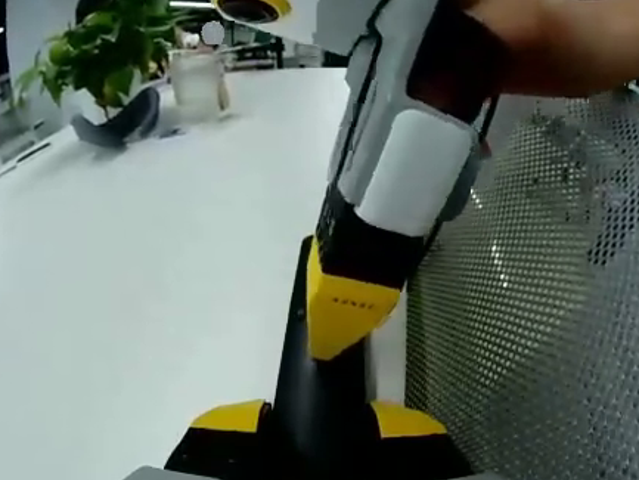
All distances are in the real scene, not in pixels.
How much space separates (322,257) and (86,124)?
0.504 m

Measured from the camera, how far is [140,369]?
0.137 m

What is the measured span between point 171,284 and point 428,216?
174 mm

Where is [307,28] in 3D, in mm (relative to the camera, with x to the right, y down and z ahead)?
(-4, -76, 94)

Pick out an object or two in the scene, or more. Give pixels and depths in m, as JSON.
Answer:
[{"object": "table", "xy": [98, 297], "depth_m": 0.177}, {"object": "cup", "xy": [198, 79], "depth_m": 0.462}]

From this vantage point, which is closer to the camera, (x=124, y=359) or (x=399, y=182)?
(x=399, y=182)

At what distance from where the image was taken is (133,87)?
45.4 cm

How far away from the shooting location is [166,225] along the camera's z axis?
246mm

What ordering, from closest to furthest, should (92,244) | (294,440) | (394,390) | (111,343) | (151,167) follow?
(294,440) → (394,390) → (111,343) → (92,244) → (151,167)

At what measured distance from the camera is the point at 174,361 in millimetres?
143

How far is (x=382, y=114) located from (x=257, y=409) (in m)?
0.097

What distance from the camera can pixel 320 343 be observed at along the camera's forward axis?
112mm

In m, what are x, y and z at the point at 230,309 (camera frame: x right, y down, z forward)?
(-0.051, 0.040, 0.174)

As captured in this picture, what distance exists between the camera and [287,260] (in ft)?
0.678

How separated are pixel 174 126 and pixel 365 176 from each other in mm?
556

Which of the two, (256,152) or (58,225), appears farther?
(256,152)

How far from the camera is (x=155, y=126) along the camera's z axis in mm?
486

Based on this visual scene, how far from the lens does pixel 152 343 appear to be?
151 millimetres
